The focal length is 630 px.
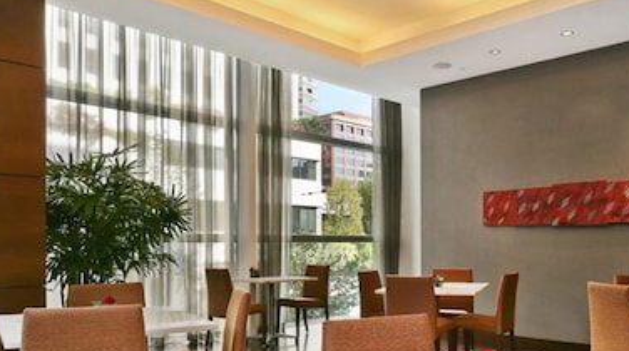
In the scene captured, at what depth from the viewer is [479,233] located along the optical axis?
791cm

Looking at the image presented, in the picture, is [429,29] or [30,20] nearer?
[30,20]

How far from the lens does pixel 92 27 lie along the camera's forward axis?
24.3 feet

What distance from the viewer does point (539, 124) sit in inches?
288

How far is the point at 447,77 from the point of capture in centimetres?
809

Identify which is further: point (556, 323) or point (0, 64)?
point (556, 323)

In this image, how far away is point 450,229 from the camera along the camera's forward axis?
8.30 metres

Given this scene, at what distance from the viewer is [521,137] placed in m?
7.51

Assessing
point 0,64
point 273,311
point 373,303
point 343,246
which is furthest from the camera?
point 343,246

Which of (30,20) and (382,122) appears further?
(382,122)

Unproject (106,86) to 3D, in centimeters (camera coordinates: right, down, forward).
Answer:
(-244, -106, 754)

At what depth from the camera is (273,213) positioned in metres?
9.00

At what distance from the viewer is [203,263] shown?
820 cm

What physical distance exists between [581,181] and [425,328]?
5104mm

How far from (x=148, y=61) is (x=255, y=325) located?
12.3 ft

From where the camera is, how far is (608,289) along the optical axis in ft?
14.0

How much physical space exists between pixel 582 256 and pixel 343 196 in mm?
4369

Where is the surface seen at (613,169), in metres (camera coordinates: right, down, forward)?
(3.25, -0.06, 6.62)

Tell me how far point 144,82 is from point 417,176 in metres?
5.05

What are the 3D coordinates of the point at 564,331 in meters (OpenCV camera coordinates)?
(2.80, 1.75, 6.91)

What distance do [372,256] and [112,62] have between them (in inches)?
212

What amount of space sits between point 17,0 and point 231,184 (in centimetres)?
417

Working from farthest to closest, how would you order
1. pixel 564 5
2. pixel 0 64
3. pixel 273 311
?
pixel 273 311 → pixel 564 5 → pixel 0 64
